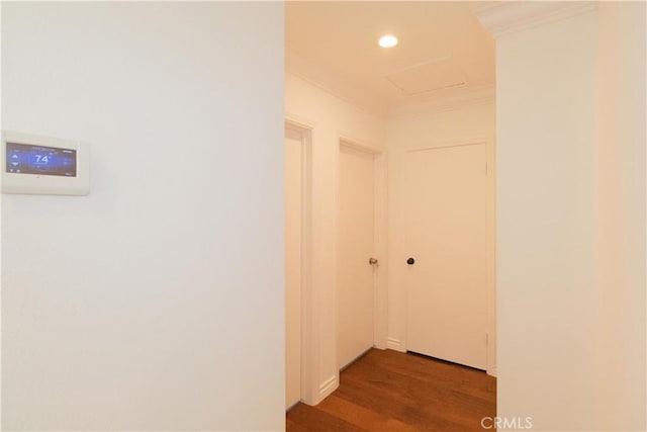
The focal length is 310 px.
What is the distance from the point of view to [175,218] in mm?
877

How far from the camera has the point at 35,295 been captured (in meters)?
0.64

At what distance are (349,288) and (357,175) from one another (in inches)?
42.6

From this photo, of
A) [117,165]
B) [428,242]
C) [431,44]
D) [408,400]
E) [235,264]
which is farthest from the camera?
[428,242]

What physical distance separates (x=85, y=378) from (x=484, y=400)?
2.65m

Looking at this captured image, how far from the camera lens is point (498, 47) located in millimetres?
1781

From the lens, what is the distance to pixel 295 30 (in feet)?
6.21

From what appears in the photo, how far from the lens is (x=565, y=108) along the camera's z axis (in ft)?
5.26

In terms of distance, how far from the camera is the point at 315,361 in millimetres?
2365

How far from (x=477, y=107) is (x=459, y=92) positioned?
0.22 metres

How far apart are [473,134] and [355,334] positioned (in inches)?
85.2

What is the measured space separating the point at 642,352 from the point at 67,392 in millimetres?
1632

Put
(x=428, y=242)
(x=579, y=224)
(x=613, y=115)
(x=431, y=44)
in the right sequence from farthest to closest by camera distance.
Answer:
1. (x=428, y=242)
2. (x=431, y=44)
3. (x=579, y=224)
4. (x=613, y=115)

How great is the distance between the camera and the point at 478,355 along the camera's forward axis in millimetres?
2848

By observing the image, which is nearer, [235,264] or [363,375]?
[235,264]

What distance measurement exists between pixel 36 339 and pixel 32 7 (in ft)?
2.22

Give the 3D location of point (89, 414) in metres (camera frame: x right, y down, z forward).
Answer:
(-0.54, 0.46, 0.73)

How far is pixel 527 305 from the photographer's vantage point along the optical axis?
171cm

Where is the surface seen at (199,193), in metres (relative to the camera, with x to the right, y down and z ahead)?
(-0.37, -0.07, 0.93)

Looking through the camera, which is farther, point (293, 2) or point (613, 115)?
point (293, 2)

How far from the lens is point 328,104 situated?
8.31 ft

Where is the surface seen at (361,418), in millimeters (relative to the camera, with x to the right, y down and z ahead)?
(264, 1407, 2184)

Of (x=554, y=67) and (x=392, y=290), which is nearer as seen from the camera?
(x=554, y=67)
